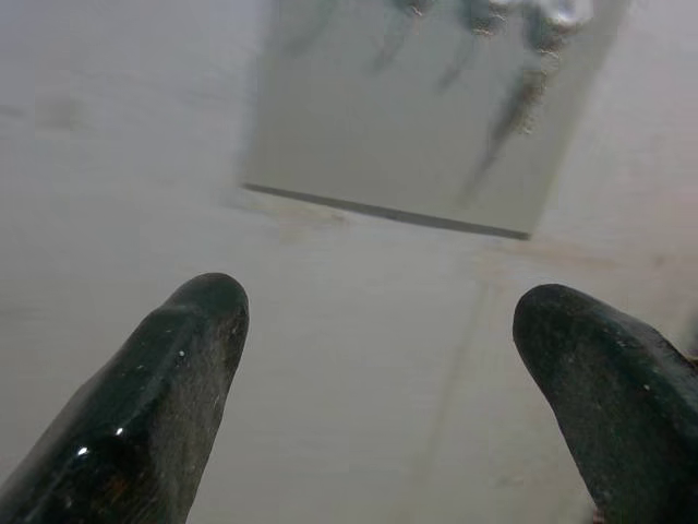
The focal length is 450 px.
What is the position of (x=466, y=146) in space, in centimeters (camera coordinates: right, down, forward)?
(10.2, -10.3, 40.9)

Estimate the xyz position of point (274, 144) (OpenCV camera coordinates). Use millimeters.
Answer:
(-69, -98, 383)

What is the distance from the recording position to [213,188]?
389 millimetres

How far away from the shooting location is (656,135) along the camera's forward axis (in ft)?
1.463

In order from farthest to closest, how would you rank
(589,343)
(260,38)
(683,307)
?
(683,307) → (260,38) → (589,343)

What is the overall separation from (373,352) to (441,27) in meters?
0.318

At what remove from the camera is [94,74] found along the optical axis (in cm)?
34.2

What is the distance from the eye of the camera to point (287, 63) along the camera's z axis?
360 mm

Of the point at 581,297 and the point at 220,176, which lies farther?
the point at 220,176

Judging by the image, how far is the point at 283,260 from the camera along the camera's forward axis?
1.395 ft

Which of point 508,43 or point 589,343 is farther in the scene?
point 508,43

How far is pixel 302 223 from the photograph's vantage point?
1.358ft

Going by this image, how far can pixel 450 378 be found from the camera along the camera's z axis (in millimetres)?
519

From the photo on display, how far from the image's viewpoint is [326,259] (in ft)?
1.421

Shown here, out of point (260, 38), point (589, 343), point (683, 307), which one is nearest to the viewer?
point (589, 343)

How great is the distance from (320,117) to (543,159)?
0.218 metres

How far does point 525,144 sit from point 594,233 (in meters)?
0.138

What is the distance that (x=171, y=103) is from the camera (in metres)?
0.358

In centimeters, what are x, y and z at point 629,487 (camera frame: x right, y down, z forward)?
(4.1, 3.4, 6.7)

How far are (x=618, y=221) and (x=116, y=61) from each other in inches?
19.61

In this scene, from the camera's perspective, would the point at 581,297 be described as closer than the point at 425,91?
Yes

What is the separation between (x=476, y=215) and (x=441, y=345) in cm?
15.2

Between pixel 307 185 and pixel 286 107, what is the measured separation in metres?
0.068
